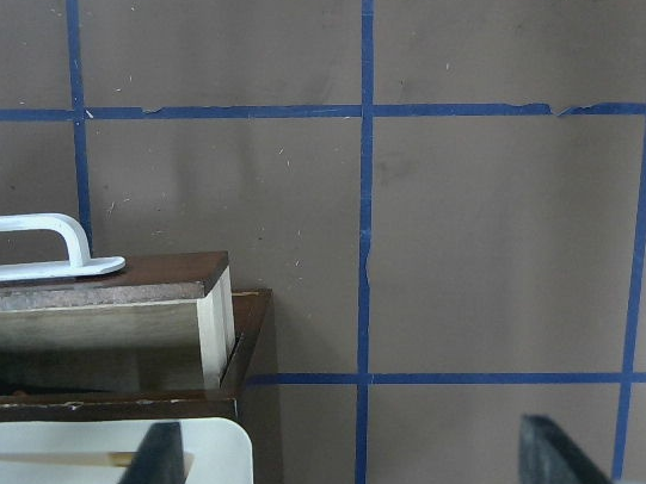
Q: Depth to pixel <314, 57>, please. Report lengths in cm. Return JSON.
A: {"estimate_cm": 45.7}
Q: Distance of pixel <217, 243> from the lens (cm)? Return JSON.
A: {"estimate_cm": 48.4}
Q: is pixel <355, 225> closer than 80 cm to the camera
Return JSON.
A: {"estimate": true}
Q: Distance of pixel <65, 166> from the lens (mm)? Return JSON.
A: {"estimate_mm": 469}
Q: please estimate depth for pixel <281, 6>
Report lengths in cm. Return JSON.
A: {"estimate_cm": 44.9}
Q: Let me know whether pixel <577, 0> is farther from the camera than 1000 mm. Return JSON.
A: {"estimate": false}
